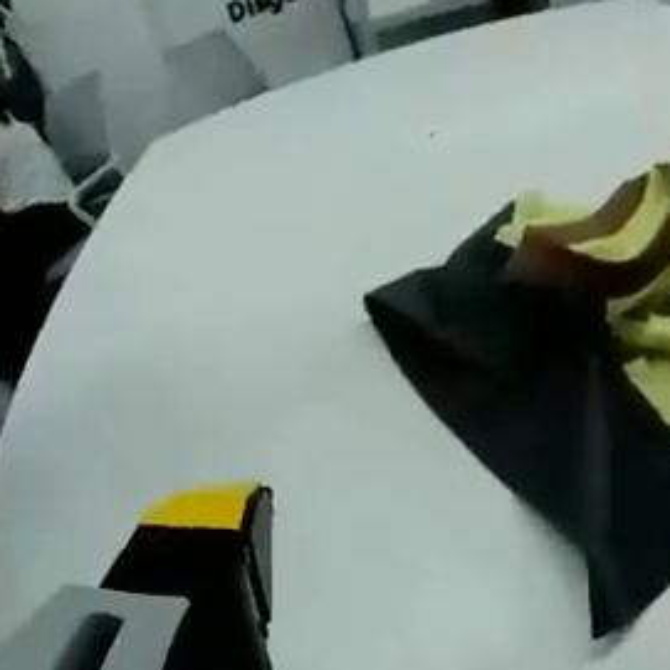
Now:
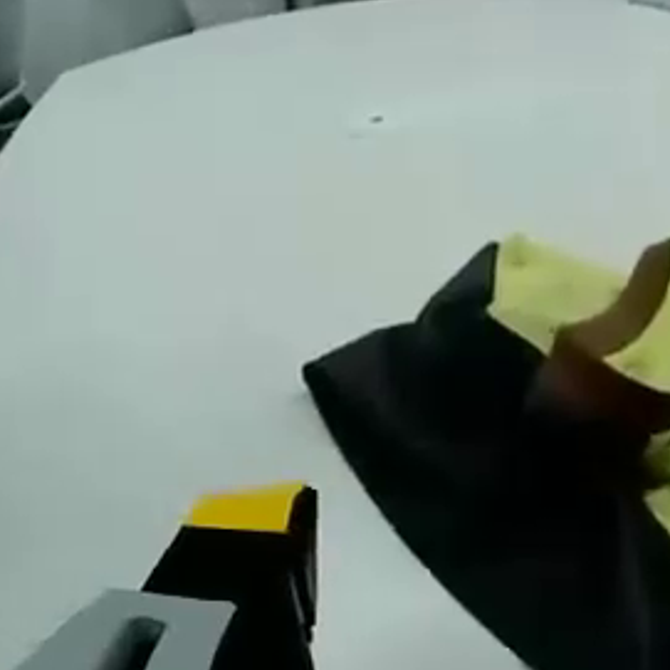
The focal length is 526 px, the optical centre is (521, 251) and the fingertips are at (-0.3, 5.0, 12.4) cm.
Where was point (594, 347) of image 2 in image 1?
[560, 238]
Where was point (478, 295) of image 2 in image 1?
[492, 232]
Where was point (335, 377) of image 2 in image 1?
[386, 303]
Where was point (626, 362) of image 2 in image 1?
[589, 248]
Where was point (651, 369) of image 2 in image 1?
[607, 251]
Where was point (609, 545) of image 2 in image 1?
[583, 394]
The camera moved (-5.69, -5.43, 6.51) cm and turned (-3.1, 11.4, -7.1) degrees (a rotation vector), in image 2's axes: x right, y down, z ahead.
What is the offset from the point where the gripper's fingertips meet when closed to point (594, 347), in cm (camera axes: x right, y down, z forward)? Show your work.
Match in image 1: (560, 238)
Lens distortion: small
With the camera's turn undone = (560, 238) rotated by (3.1, -11.4, 7.1) degrees = (458, 208)
Disparity in y = 208 - 347 = -139 px
Pixels from centre = 208 - 251 = -43 px
Depth = (focal length * move down - pixels from centre * move ahead) / disparity = (526 * (-5.43) - (-43) * 6.51) / (-139) = (-2856.18 - (-279.93)) / (-139) = -2576.25 / (-139) = 18.5 cm
Right of the camera = (x - centre x) * depth / focal length = (594 - 521) * 18.5 / 526 = 2.6 cm
Down from the camera = (y - centre y) * depth / focal length = (347 - 251) * 18.5 / 526 = 3.4 cm
From the fingertips = (right, down, depth) - fingertips = (2.6, 3.4, 18.5) - (-0.3, 5.0, 12.4) = (2.9, -1.6, 6.1) cm
Between the fingers? no
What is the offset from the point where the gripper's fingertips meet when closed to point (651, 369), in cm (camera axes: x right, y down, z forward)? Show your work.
Match in image 1: (607, 251)
Lens distortion: small
With the camera's turn undone = (607, 251) rotated by (3.1, -11.4, 7.1) degrees = (503, 227)
Disparity in x = 503 - 651 = -148 px
Pixels from centre = 503 - 521 = -18 px
Depth = (focal length * move right - pixels from centre * move ahead) / disparity = (526 * (-5.69) - (-18) * 6.51) / (-148) = (-2992.94 - (-117.18)) / (-148) = -2875.76 / (-148) = 19.4 cm
Right of the camera: about 5.0 cm
Down from the camera: about 4.5 cm
From the fingertips = (right, down, depth) - fingertips = (5.0, 4.5, 19.4) - (-0.3, 5.0, 12.4) = (5.3, -0.5, 7.0) cm
Between the fingers? no
